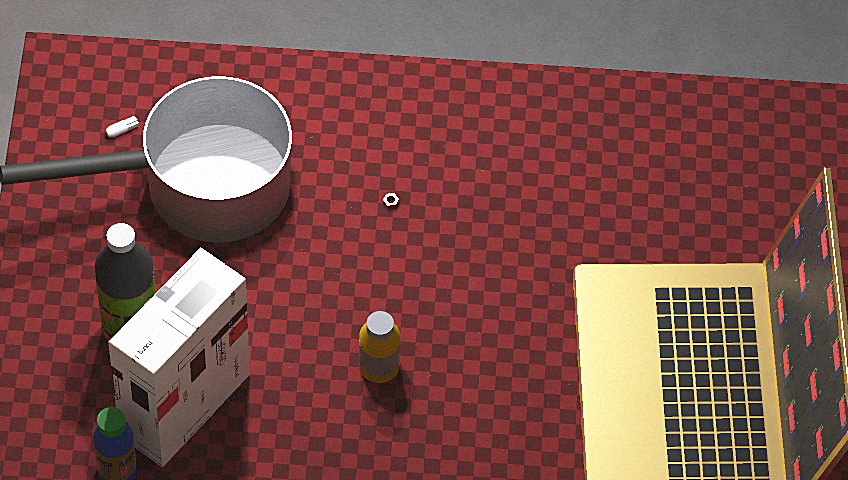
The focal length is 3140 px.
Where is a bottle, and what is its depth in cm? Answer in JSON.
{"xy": [379, 348], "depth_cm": 347.3}
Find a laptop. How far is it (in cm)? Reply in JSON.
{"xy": [718, 361], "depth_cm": 354.2}
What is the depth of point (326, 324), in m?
3.570
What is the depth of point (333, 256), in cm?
361.9
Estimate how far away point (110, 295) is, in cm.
343.7
